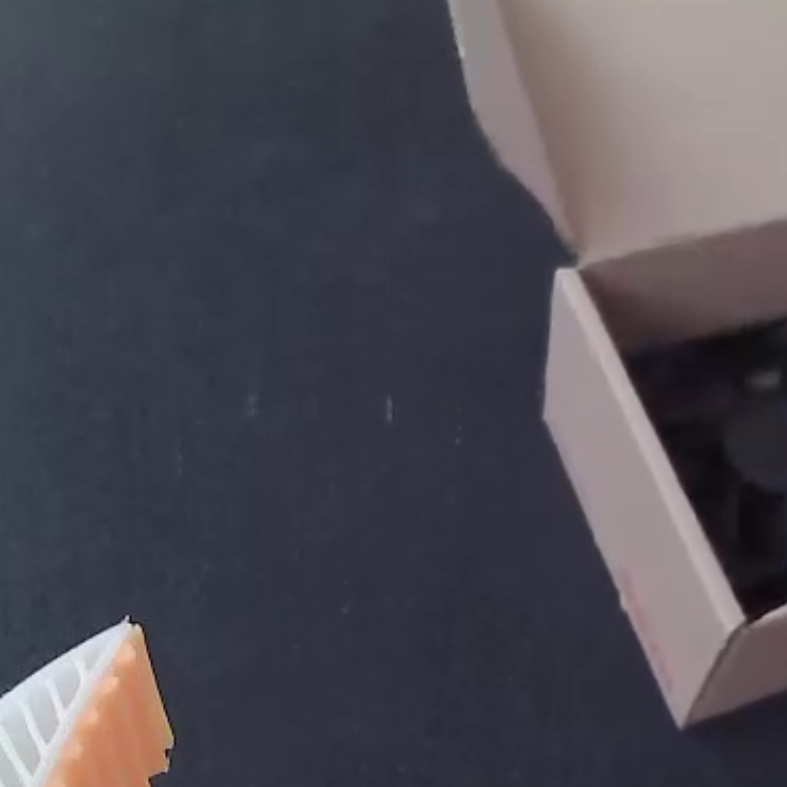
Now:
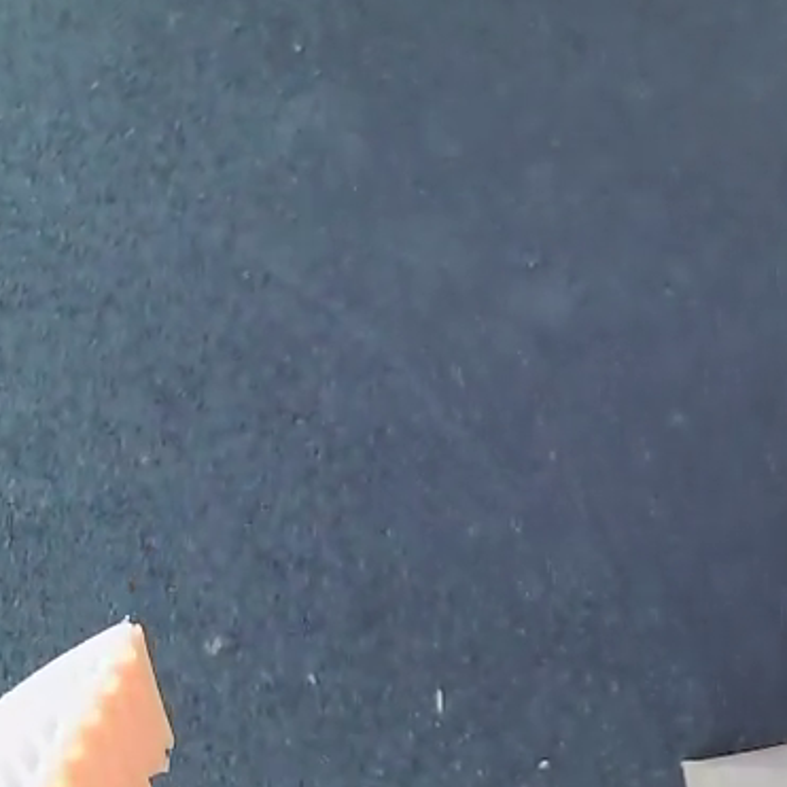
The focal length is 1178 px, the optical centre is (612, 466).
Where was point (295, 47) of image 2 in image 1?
[255, 124]
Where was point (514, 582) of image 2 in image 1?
[423, 344]
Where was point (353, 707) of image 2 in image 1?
[337, 423]
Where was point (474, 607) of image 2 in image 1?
[402, 360]
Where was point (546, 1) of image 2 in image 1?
[396, 76]
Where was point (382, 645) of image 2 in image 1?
[350, 388]
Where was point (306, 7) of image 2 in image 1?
[258, 105]
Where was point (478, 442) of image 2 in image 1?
[392, 283]
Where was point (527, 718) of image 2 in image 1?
[442, 411]
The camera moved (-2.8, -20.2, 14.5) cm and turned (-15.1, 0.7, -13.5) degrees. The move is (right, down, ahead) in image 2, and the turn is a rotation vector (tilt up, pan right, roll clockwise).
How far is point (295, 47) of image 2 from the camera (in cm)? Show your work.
Same point in image 1: (255, 124)
Lens distortion: too large to triangulate
Estimated depth ≈ 28.8 cm
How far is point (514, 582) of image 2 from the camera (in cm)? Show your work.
Same point in image 1: (423, 344)
Lens distortion: small
Without the rotation = (423, 344) rotated by (15.1, -0.7, 13.5) degrees = (469, -31)
Shift in y = -31 − 582 = -613 px
Pixels from centre = -31 − 466 = -497 px
Depth = (focal length × move down − pixels from centre × move ahead) / shift = (1178 × (-20.2) − (-497) × 14.5) / (-613) = (-23795.6 − (-7206.5)) / (-613) = -16589.1 / (-613) = 27.1 cm
